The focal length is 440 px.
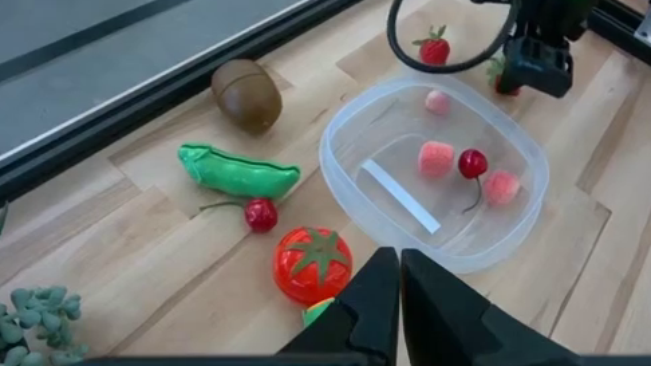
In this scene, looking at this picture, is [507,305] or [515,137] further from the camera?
[515,137]

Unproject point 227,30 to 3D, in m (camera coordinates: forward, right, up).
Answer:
(1.700, -0.372, 0.584)

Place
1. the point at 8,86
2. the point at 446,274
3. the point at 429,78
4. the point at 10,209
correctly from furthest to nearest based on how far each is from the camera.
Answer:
the point at 8,86 > the point at 429,78 > the point at 10,209 > the point at 446,274

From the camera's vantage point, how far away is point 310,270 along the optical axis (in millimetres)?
274

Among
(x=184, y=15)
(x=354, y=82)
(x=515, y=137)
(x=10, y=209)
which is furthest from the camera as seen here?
(x=184, y=15)

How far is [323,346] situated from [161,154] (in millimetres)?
332

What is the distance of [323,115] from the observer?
1.346ft

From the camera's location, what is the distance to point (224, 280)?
0.310 metres

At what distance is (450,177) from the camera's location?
382 millimetres

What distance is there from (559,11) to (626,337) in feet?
0.893

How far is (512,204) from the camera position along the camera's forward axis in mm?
361

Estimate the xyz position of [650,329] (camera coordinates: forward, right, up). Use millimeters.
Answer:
(330, 266, -120)

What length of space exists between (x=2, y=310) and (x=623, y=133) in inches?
22.12

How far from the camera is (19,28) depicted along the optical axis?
1.567 meters

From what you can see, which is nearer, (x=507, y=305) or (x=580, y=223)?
(x=507, y=305)

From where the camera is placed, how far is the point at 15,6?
5.328ft

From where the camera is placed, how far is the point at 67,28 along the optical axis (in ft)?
5.235

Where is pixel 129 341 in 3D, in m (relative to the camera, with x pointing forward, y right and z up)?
(0.280, -0.123, -0.100)

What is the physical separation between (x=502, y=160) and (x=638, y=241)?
0.477 feet

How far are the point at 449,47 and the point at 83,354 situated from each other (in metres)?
0.424

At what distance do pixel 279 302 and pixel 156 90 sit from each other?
0.210 meters

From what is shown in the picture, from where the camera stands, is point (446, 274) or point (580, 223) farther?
point (580, 223)

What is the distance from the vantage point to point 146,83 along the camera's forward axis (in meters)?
0.385
